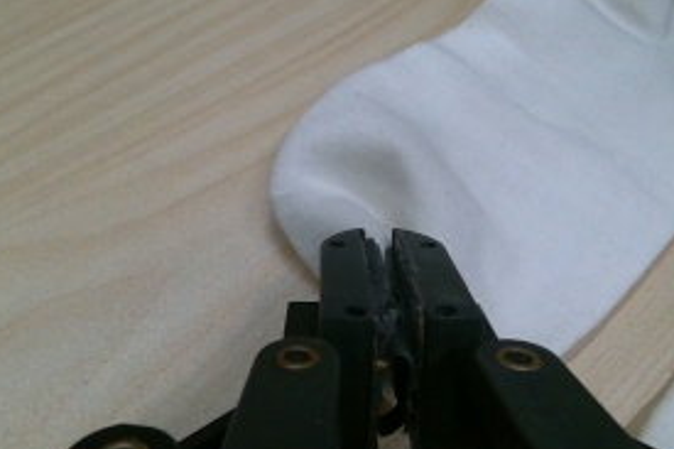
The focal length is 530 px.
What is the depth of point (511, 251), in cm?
12.5
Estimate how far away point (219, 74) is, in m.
0.144
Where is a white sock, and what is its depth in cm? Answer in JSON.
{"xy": [537, 141], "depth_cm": 14.1}
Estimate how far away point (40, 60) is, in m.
0.141
